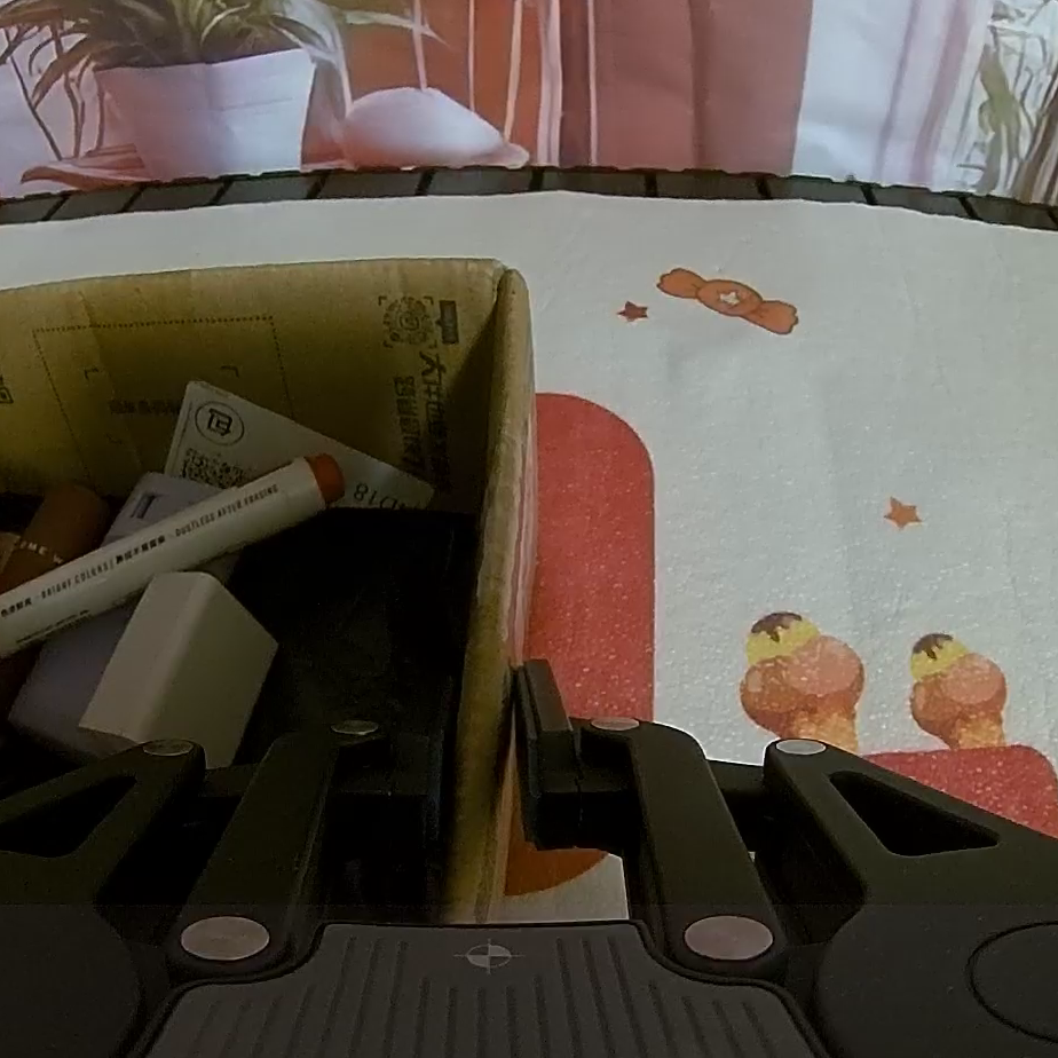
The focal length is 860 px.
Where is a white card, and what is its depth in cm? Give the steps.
Pixel: (279, 442)
Edge pixels: (175, 426), (433, 503)
Size in pixels = √((433 - 175)² + (503 - 426)²) = 269 px
Actual size ≈ 7.0 cm
Depth = focal length × actual size / size in pixels = 860 × 7.0 / 269 = 22.4 cm
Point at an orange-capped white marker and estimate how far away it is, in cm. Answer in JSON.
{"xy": [154, 557], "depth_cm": 16.9}
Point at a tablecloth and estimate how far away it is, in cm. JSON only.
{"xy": [921, 431], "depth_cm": 30.1}
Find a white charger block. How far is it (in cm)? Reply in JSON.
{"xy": [188, 661], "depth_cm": 15.0}
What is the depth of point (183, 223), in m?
0.40
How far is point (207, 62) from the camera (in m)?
0.40
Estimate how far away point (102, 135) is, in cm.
42.9
